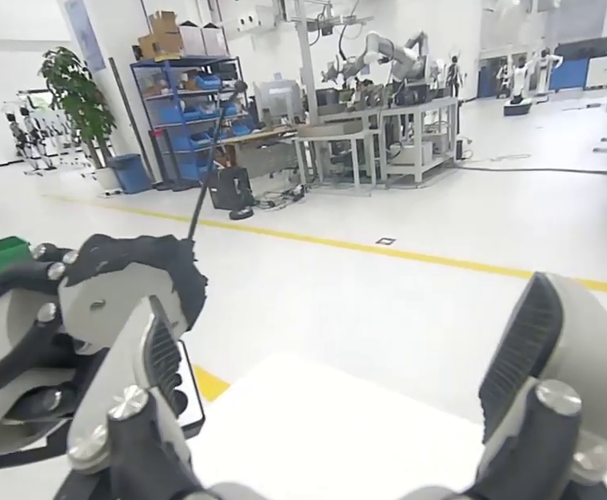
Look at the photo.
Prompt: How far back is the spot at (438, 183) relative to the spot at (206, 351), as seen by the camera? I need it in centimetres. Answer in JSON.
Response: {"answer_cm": 200}

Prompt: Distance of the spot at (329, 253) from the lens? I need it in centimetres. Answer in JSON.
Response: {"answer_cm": 263}

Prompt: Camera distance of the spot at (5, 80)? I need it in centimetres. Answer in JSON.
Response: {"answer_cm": 608}

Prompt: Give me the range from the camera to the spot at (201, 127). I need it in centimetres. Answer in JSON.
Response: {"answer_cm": 507}

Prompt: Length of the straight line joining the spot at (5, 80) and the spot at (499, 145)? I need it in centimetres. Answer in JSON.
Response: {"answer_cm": 739}

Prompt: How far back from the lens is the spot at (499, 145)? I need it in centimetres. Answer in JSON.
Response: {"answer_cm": 466}

